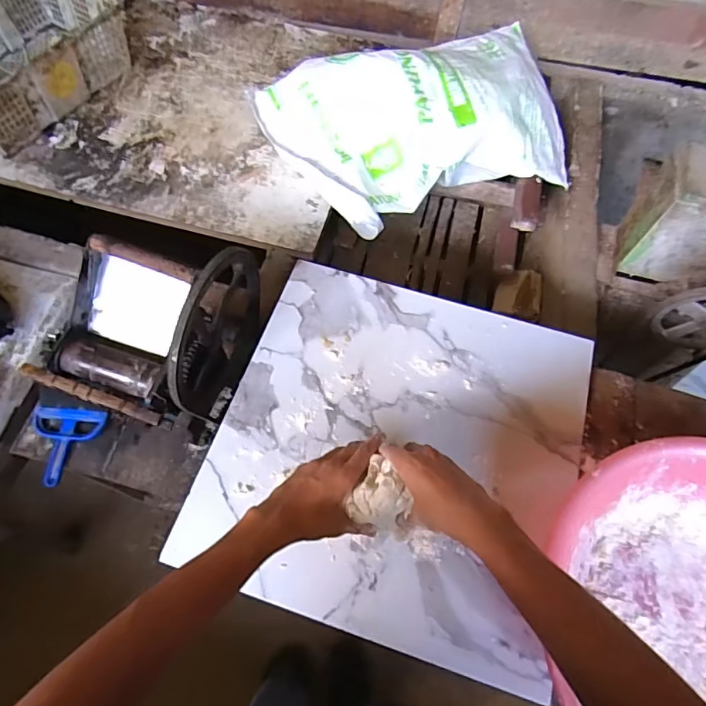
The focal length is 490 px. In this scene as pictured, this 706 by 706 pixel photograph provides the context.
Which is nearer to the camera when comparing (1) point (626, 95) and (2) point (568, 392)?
(2) point (568, 392)

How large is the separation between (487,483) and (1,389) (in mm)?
934

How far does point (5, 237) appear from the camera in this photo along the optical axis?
1138mm

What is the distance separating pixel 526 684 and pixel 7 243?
4.305 ft

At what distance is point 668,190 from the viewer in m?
0.908

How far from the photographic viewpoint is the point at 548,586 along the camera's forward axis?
39.3 cm

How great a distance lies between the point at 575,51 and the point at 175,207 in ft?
4.029

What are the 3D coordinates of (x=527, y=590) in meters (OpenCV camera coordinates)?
(0.142, 0.193, 0.400)

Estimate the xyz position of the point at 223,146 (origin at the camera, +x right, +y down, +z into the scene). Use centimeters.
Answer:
(-32.8, -52.4, 124.7)

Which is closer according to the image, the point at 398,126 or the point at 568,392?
the point at 568,392

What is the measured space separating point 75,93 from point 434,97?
3.015ft

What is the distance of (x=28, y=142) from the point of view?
4.033 feet

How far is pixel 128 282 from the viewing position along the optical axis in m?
1.088

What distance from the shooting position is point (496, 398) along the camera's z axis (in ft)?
2.387

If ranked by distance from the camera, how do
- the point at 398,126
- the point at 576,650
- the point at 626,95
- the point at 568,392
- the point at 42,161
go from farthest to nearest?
1. the point at 626,95
2. the point at 42,161
3. the point at 398,126
4. the point at 568,392
5. the point at 576,650

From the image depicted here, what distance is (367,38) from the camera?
1493 mm

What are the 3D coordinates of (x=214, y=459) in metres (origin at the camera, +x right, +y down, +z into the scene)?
(-0.192, 0.148, 0.679)

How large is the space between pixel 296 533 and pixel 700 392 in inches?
68.47

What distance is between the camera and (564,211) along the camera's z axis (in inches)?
47.61

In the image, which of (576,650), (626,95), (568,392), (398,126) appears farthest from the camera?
(626,95)

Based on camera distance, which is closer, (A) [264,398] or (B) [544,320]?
(A) [264,398]

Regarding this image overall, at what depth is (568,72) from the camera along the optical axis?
1.470 m

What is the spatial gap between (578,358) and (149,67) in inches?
54.20
